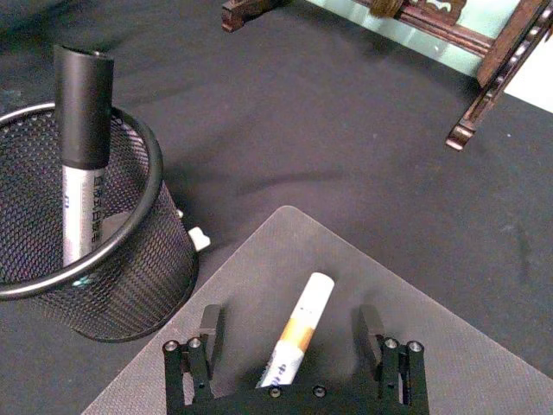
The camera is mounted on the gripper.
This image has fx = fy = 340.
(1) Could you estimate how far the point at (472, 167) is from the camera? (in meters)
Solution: 0.259 m
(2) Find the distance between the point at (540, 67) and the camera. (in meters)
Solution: 0.282 m
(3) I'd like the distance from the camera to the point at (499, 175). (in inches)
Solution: 10.0 in
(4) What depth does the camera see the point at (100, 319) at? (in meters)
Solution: 0.151 m
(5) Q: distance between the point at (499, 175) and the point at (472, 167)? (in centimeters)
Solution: 2.0 cm
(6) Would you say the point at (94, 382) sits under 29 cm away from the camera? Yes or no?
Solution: yes
